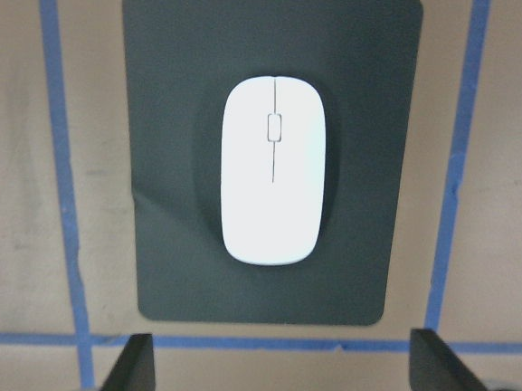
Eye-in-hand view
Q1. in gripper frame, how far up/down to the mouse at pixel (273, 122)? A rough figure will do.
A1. 9 centimeters up

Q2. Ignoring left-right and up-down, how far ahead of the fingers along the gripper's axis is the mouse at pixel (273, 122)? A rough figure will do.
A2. 8 centimeters

